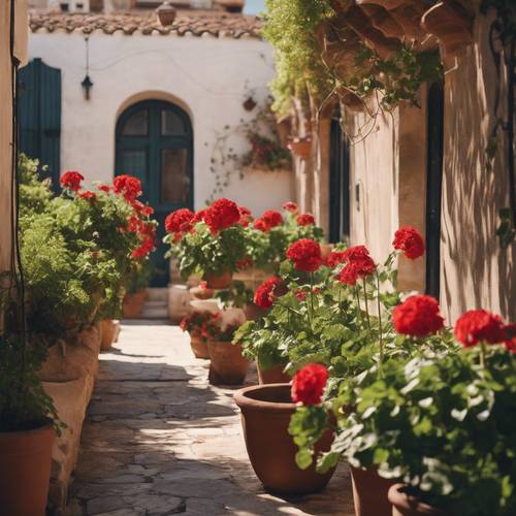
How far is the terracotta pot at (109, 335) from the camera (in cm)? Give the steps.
Edges: (108, 319), (107, 350)
Real size ≈ 38.0 cm
Apparent size = √((108 − 107)² + (350 − 319)²) = 31 px
Focal length ≈ 1040 px
Distance from the camera = focal length × real size / apparent size = 1040 × 38.0 / 31 = 1274.8 cm
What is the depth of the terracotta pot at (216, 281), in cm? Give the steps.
Edges: (203, 281), (232, 275)
Real size ≈ 30.1 cm
Apparent size = √((232 − 203)² + (281 − 275)²) = 30 px
Distance from the camera = focal length × real size / apparent size = 1040 × 30.1 / 30 = 1043.5 cm
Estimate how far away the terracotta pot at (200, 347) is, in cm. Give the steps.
Edges: (198, 337), (198, 359)
Real size ≈ 24.9 cm
Apparent size = 359 − 337 = 22 px
Distance from the camera = focal length × real size / apparent size = 1040 × 24.9 / 22 = 1177.1 cm
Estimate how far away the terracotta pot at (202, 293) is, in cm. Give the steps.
Edges: (189, 291), (213, 293)
Real size ≈ 31.0 cm
Apparent size = √((213 − 189)² + (293 − 291)²) = 24 px
Distance from the camera = focal length × real size / apparent size = 1040 × 31.0 / 24 = 1343.3 cm
